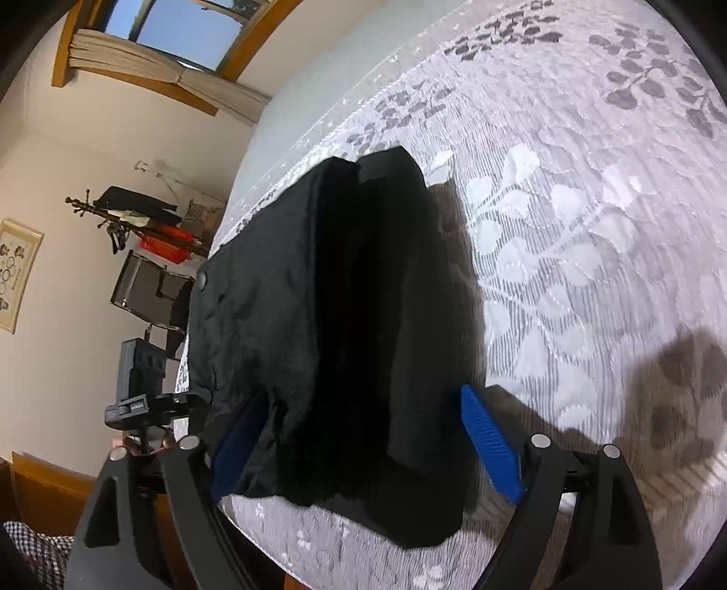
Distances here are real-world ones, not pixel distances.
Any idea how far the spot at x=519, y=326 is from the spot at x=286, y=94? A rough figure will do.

1407 millimetres.

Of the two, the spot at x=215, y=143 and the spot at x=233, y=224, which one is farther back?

The spot at x=215, y=143.

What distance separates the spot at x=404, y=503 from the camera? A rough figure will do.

108 millimetres.

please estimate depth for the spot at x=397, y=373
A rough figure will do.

122 millimetres.

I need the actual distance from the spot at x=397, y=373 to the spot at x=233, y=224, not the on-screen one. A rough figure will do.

751 millimetres.

